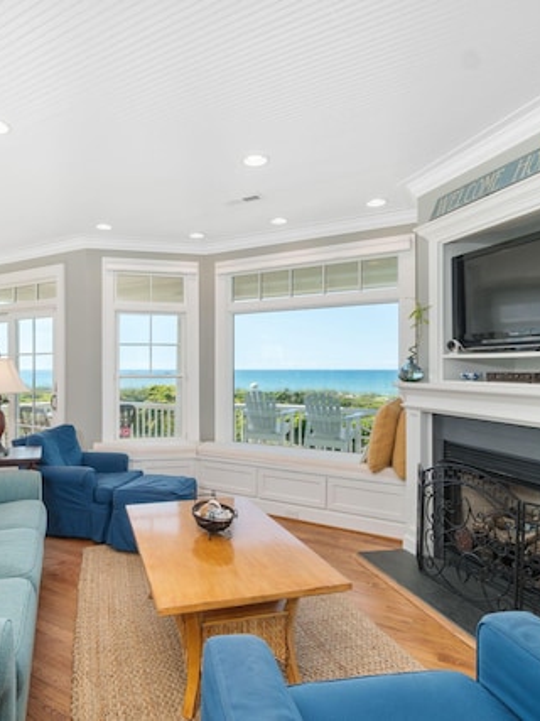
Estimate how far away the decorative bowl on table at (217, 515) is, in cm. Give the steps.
Endpoints: (192, 514), (237, 514)
Physical size ≈ 24.2 cm
Size in pixels = 237 − 192 = 45 px
Focal length ≈ 480 px
Distance = focal length × physical size / size in pixels = 480 × 24.2 / 45 = 258.1 cm
